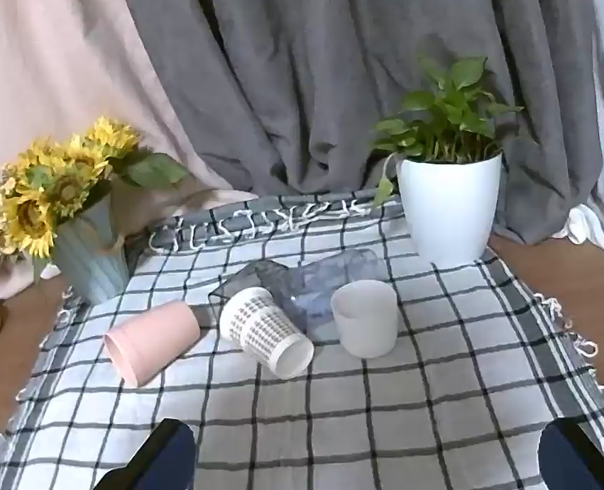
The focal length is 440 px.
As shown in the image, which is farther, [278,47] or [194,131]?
[194,131]

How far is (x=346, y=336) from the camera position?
17.33 inches

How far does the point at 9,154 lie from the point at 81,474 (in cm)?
54.6

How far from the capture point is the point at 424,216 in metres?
0.54

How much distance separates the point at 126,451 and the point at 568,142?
652mm

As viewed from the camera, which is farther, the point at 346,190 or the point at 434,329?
the point at 346,190

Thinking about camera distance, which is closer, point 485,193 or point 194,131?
point 485,193

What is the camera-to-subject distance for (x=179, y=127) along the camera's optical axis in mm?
734

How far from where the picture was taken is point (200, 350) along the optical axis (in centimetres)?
51.0

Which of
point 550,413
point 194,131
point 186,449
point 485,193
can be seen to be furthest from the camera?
point 194,131

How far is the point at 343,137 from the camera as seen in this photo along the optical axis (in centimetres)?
63.4

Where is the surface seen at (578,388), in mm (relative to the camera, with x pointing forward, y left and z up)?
(344, -265, -135)

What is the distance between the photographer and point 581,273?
1.646ft

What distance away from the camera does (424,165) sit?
19.29 inches

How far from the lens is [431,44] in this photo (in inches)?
21.42

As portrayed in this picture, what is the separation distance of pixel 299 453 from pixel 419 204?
12.93 inches

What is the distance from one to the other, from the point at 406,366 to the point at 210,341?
0.786ft

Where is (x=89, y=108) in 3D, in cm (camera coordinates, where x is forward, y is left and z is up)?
(64.5, 35.9, 23.4)

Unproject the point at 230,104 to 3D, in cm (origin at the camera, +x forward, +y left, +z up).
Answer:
(63.1, 11.1, 21.2)

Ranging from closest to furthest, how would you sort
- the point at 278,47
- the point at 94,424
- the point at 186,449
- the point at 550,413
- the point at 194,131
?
the point at 186,449 → the point at 550,413 → the point at 94,424 → the point at 278,47 → the point at 194,131

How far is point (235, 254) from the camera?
0.70m

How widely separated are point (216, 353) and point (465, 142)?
0.40m

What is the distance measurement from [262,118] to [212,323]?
32.0cm
